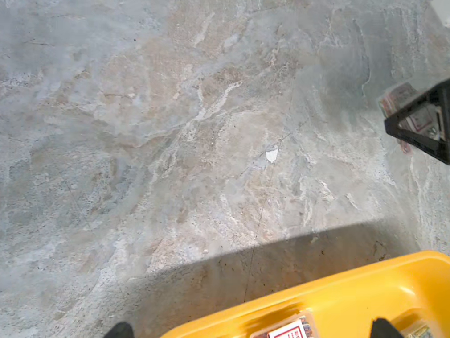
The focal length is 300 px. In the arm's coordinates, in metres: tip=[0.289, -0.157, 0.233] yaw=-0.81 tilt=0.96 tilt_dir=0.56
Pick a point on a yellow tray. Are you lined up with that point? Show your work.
Yellow tray: at (415, 287)
Going straight down, the gripper lands at: (196, 325)
Gap right in the image: about 0.264 m
Gap up in the image: about 0.036 m
Image right, in the arm's axes = (cos(yaw), sin(yaw)) = (cos(-0.81), sin(-0.81)) = (0.689, -0.724)
Image up, in the arm's axes = (-sin(yaw), cos(yaw)) = (0.724, 0.689)
Move = gap right * image right + gap up * image up = 0.264 * (0.689, -0.724) + 0.036 * (0.724, 0.689) = (0.208, -0.166) m
Goal = tip + move = (0.289, -0.157) + (0.208, -0.166) = (0.497, -0.323) m
Distance to move = sqrt(0.208^2 + (-0.166)^2) = 0.266 m
Lined up (within 0.02 m)? 0.266 >= 0.02, so no
